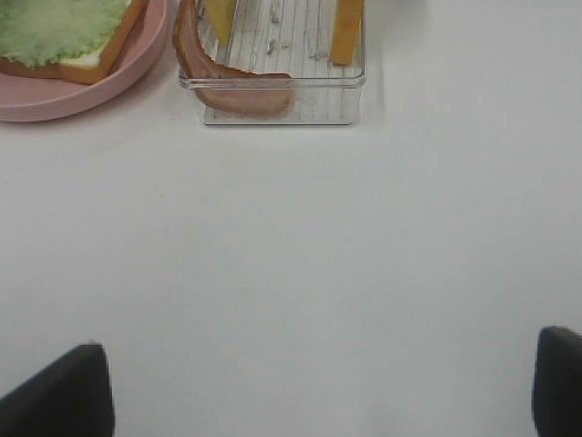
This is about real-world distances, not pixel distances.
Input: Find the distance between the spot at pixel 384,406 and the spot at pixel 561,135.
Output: roughly 233 millimeters
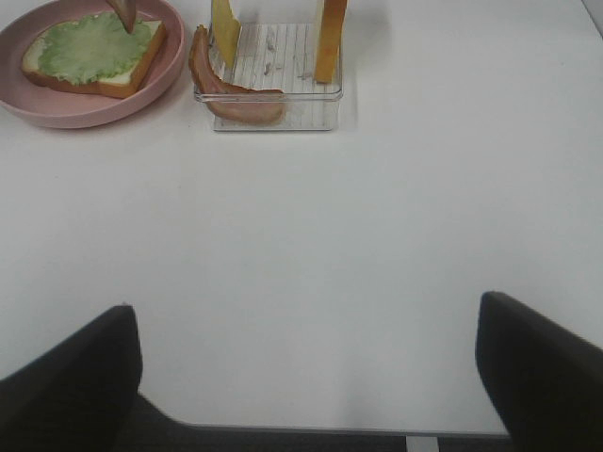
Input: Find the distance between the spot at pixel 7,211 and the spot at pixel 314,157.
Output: roughly 260 millimeters
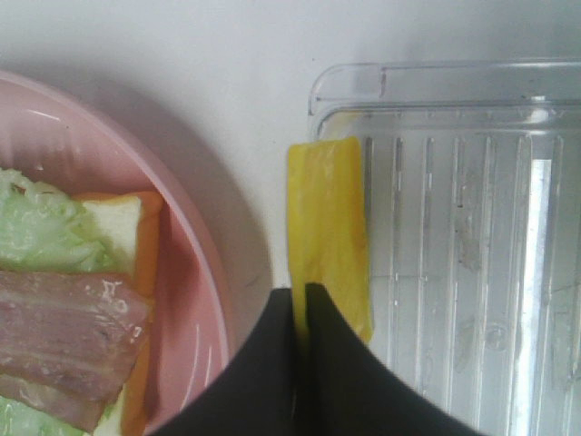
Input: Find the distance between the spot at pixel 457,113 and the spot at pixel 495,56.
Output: roughly 23 millimeters
